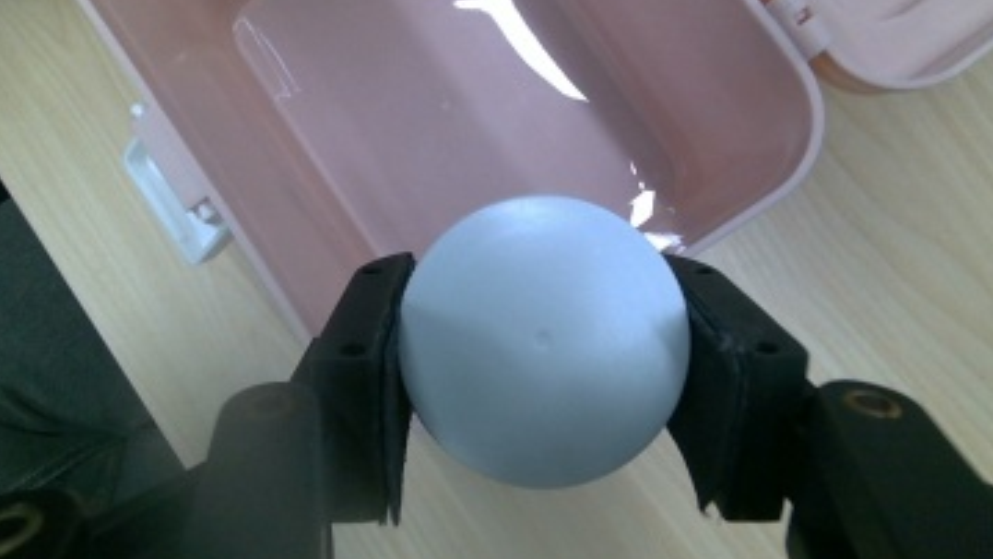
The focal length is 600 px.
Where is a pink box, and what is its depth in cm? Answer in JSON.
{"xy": [391, 78], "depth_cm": 29.6}
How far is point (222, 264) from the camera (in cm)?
30.7
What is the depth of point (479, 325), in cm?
8.4
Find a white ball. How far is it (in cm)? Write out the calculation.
Pixel: (546, 327)
Edges: (399, 341), (687, 341)
Apparent size = 687 - 399 = 288 px
True size: about 4.1 cm
Distance = focal length * true size / apparent size = 600 * 4.1 / 288 = 8.5 cm
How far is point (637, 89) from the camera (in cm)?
28.4
